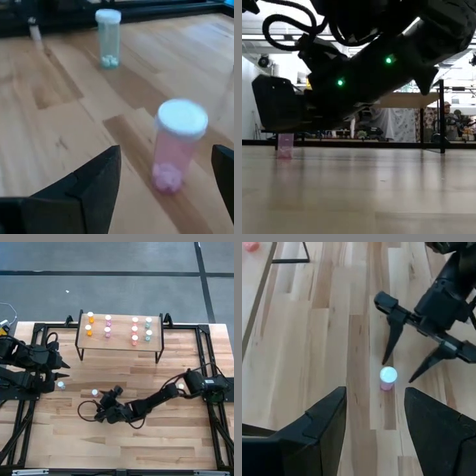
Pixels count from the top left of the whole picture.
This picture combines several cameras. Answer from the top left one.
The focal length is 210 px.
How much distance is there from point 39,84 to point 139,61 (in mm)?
125

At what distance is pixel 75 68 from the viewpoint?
0.866 feet

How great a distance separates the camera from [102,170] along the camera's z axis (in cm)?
7.7

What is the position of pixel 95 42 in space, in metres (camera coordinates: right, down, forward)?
(-0.030, -0.112, 0.323)

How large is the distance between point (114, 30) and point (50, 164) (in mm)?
155

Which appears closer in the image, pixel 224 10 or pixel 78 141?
pixel 78 141

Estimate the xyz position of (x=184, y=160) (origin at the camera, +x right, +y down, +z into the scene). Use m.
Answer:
(0.039, 0.025, 0.118)

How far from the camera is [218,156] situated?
91 mm

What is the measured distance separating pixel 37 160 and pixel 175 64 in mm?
204

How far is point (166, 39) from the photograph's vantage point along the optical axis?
1.122ft

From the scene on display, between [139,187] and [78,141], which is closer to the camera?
[139,187]

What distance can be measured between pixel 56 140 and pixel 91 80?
0.299 feet

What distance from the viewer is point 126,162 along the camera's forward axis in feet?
0.523

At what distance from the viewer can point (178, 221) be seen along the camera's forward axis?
0.408ft

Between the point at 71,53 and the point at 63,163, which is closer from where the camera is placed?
the point at 63,163

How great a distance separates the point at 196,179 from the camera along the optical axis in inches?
5.73

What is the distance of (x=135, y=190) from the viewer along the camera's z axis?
0.142 metres

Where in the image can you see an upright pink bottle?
(175, 153)
